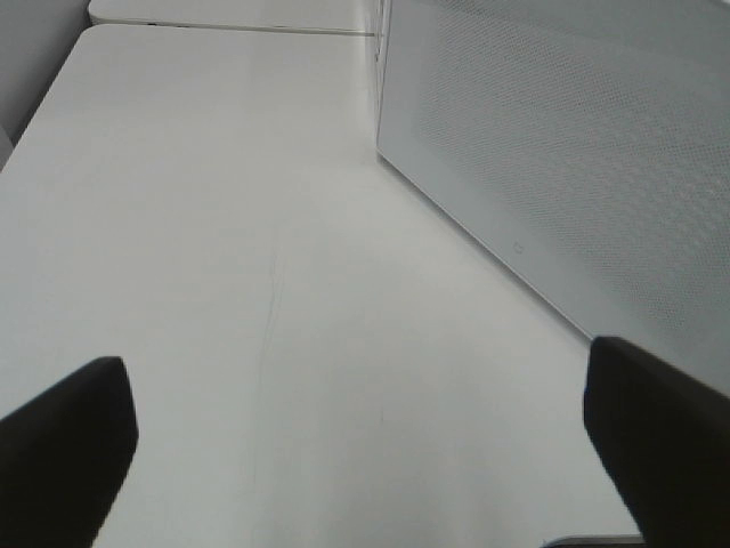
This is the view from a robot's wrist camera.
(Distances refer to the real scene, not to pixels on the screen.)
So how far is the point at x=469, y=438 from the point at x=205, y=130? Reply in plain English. Looks like 38 cm.
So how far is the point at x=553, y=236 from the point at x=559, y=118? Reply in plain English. Looks like 9 cm.
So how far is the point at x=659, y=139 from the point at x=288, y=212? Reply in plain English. Looks like 29 cm.
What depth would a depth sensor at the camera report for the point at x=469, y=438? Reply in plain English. About 37 cm.
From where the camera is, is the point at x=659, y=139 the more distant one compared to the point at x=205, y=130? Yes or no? No.
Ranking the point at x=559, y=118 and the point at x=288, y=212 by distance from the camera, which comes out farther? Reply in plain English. Looks like the point at x=288, y=212.
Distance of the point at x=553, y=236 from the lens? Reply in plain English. Approximately 40 cm.
